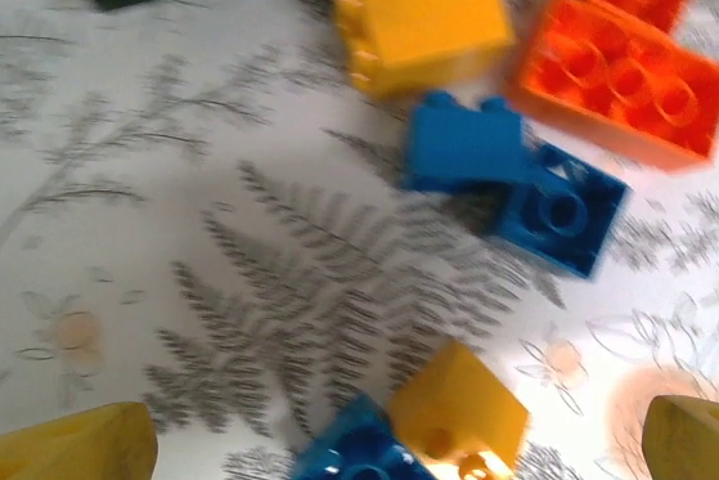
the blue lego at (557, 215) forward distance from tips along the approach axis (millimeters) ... 70
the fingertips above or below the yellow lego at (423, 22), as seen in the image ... below
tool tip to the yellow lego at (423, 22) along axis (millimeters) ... 78
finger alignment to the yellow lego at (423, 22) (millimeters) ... right: 7 / up: 65
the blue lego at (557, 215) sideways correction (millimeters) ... right: 49
